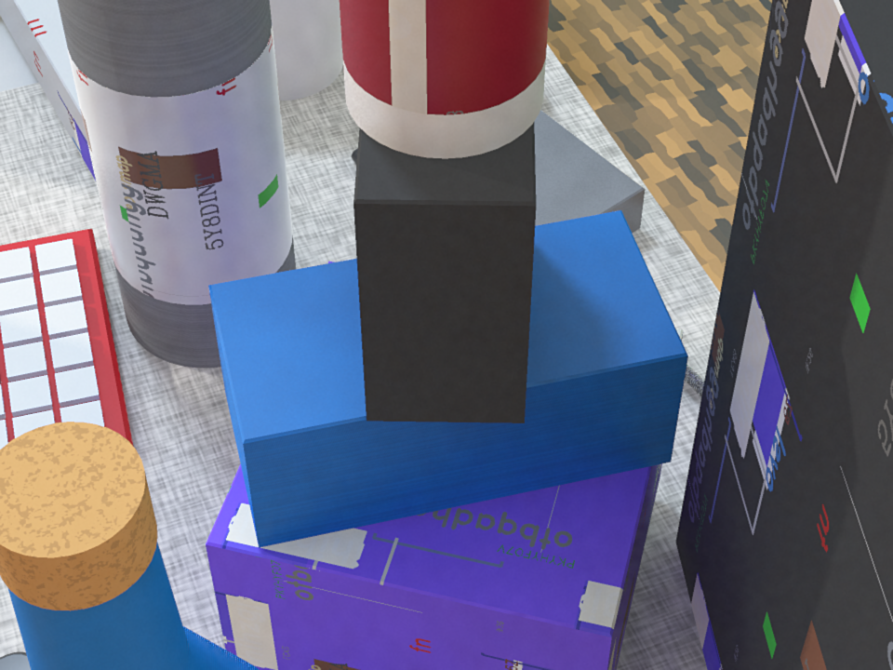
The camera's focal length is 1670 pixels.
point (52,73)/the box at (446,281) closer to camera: the box at (446,281)
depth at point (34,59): 81.9 centimetres
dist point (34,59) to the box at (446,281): 43.8 centimetres
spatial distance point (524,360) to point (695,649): 19.8 centimetres
